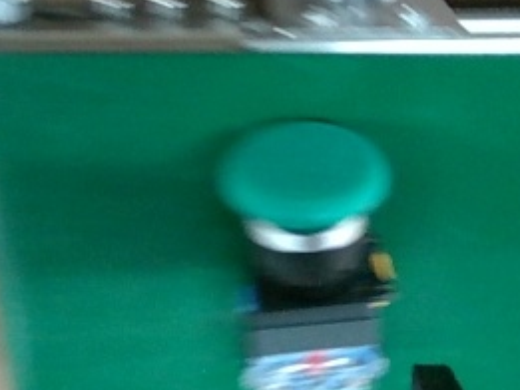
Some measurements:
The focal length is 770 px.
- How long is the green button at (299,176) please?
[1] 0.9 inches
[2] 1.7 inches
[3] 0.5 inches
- [2] 1.7 inches
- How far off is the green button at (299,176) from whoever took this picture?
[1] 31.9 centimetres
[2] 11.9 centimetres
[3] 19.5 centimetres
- [3] 19.5 centimetres
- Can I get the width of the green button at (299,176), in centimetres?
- 2.8 centimetres
